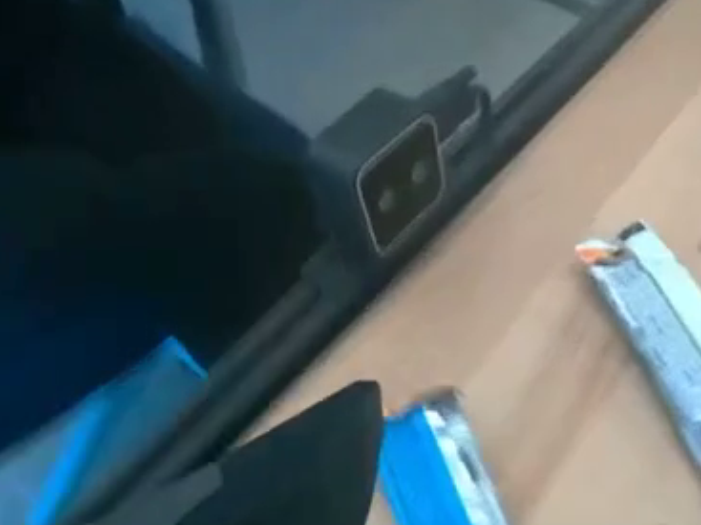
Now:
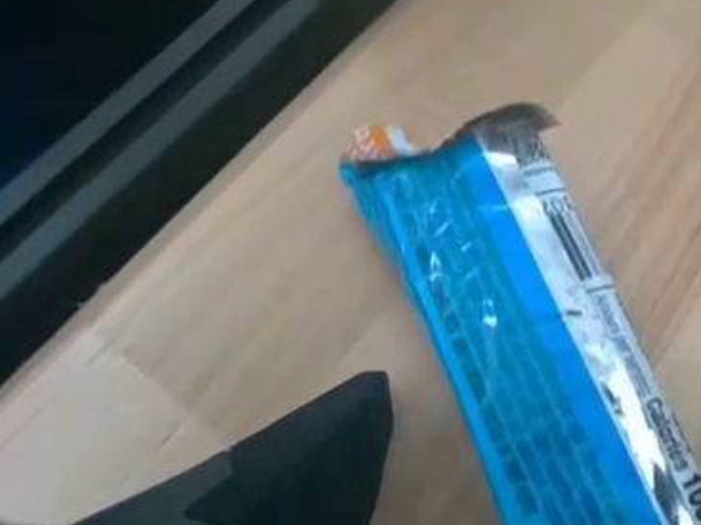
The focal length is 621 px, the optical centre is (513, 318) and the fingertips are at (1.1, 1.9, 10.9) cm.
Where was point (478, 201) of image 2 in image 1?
[420, 440]
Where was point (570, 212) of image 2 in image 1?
[469, 445]
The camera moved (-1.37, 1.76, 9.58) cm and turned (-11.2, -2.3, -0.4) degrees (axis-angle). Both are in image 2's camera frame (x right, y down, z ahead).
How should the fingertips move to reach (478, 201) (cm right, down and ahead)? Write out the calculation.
Match in image 1: (420, 440)
Lens distortion: small
With the camera's turn undone = (420, 440) rotated by (11.2, 2.3, 0.4) degrees = (447, 316)
Shift in y = 316 - 201 = 115 px
Pixels from centre = 316 - 318 = -2 px
Depth = (focal length * move down - pixels from centre * move ahead) / shift = (621 * 1.76 - (-2) * 9.58) / 115 = (1092.96 - (-19.16)) / 115 = 1112.12 / 115 = 9.7 cm
Right of the camera = (x - centre x) * depth / focal length = (478 - 513) * 9.7 / 621 = -0.5 cm
Down from the camera = (y - centre y) * depth / focal length = (201 - 318) * 9.7 / 621 = -1.8 cm
From the fingertips = (right, down, depth) - fingertips = (-0.5, -1.8, 9.7) - (1.1, 1.9, 10.9) = (-1.6, -3.7, -1.2) cm
Between the fingers? no
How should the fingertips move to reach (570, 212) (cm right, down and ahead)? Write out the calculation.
Match in image 1: (469, 445)
Lens distortion: small
With the camera's turn undone = (469, 445) rotated by (11.2, 2.3, 0.4) degrees = (494, 322)
Shift in y = 322 - 212 = 110 px
Pixels from centre = 322 - 318 = 4 px
Depth = (focal length * move down - pixels from centre * move ahead) / shift = (621 * 1.76 - 4 * 9.58) / 110 = (1092.96 - 38.32) / 110 = 1054.64 / 110 = 9.6 cm
Right of the camera = (x - centre x) * depth / focal length = (570 - 513) * 9.6 / 621 = 0.9 cm
Down from the camera = (y - centre y) * depth / focal length = (212 - 318) * 9.6 / 621 = -1.6 cm
From the fingertips = (right, down, depth) - fingertips = (0.9, -1.6, 9.6) - (1.1, 1.9, 10.9) = (-0.2, -3.5, -1.3) cm
Between the fingers? no
